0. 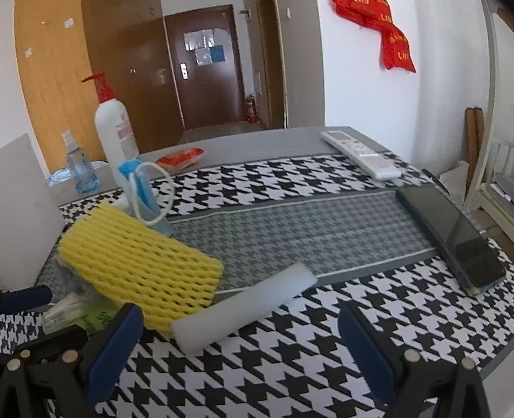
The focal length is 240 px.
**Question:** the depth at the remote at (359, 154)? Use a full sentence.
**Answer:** From the lens, the remote at (359, 154) is about 32.3 cm away.

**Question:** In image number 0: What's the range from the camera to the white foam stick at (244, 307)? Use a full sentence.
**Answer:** The depth of the white foam stick at (244, 307) is 14.5 cm.

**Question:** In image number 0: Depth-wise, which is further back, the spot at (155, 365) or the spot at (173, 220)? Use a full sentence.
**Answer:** Ranking the spot at (155, 365) and the spot at (173, 220) by depth, the farther comes out as the spot at (173, 220).

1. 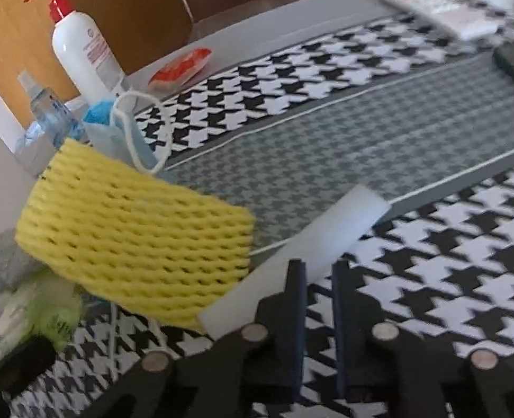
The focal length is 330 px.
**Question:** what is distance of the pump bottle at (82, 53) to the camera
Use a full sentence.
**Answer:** Measured from the camera, the pump bottle at (82, 53) is 28.3 cm away.

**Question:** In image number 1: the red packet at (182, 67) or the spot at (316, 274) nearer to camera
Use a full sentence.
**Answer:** Out of the red packet at (182, 67) and the spot at (316, 274), closest to the camera is the spot at (316, 274).

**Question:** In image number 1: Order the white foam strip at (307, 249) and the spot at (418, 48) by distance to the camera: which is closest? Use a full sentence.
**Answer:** From the camera's viewpoint, the closer of the white foam strip at (307, 249) and the spot at (418, 48) is the white foam strip at (307, 249).

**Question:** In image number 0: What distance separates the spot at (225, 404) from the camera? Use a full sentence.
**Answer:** Along the camera's viewing axis, the spot at (225, 404) is 9.9 cm out.

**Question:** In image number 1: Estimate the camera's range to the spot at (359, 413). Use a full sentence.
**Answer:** As far as I can tell, the spot at (359, 413) is 10.7 cm from the camera.

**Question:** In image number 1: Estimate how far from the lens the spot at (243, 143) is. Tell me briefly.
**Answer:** The spot at (243, 143) is at a depth of 23.6 cm.

